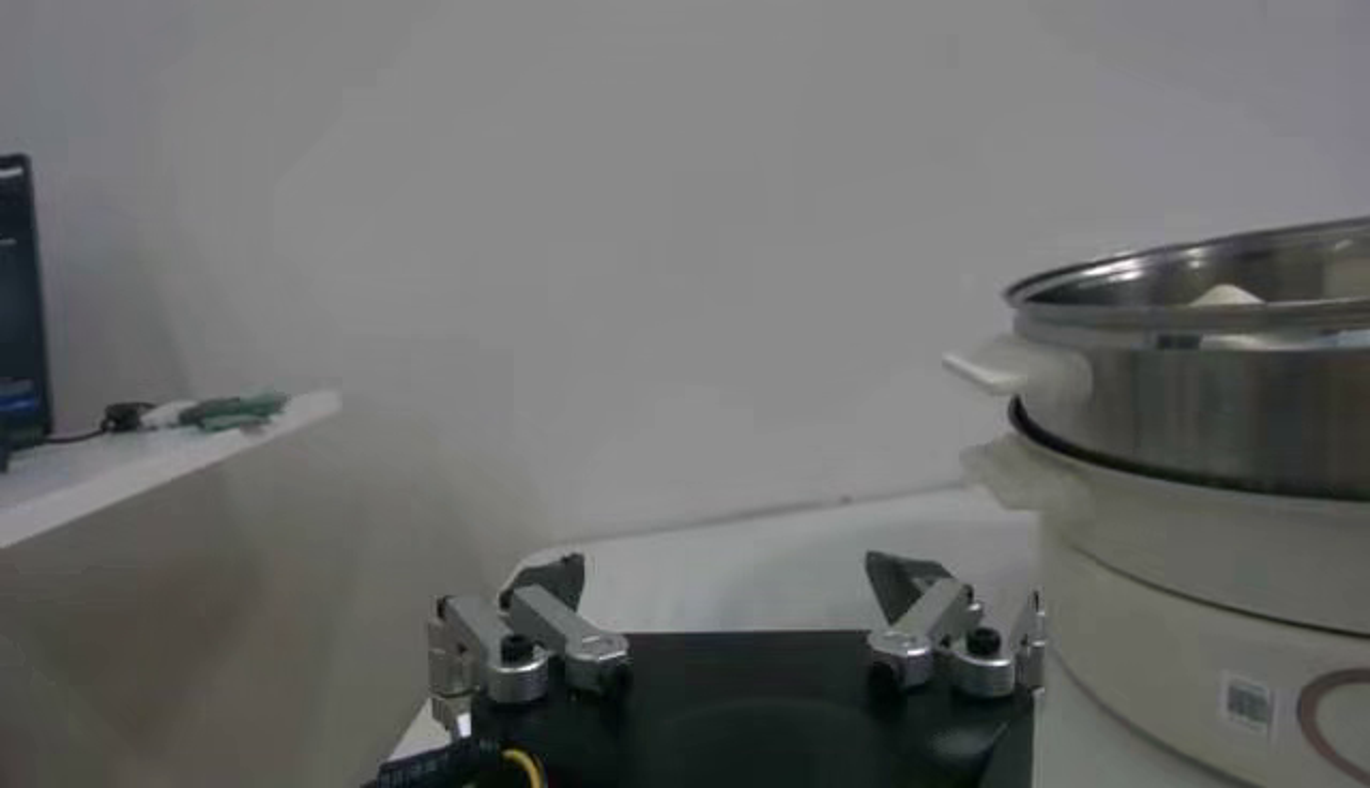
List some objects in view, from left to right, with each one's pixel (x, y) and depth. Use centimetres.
- black computer monitor: [24, 377]; 55.6 cm
- white shelf: [48, 487]; 39.2 cm
- white electric steamer pot: [1184, 418]; 27.9 cm

